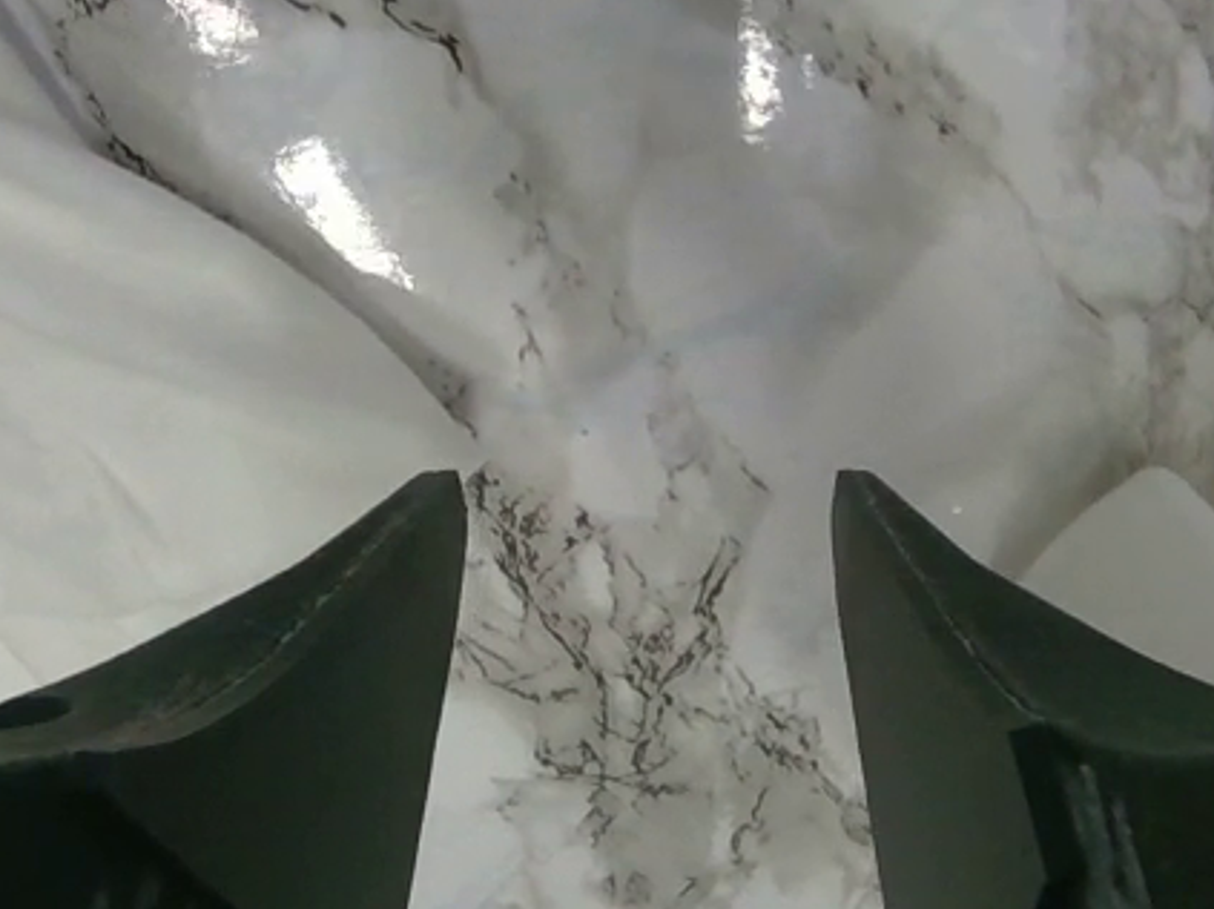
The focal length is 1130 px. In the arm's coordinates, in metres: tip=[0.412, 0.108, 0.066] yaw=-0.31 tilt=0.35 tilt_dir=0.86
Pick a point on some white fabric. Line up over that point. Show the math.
White fabric: pixel (67, 414)
Where the gripper would land: (614, 320)
Offset right in the picture ≈ -0.091 m
Offset up in the picture ≈ -0.010 m
Picture right, in the arm's axes = (cos(yaw), sin(yaw)) = (cos(-0.31), sin(-0.31)) = (0.952, -0.305)
Picture up, in the arm's axes = (-sin(yaw), cos(yaw)) = (0.305, 0.952)
Move = offset right · picture right + offset up · picture up = -0.091 · (0.952, -0.305) + (-0.010) · (0.305, 0.952) = (-0.090, 0.018) m
New position = tip + move = (0.412, 0.108) + (-0.090, 0.018) = (0.322, 0.126) m
Length of the move = √((-0.090)² + 0.018²) = 0.092 m
Lined up before moving (within 0.02 m)? 0.092 ≥ 0.02, so no
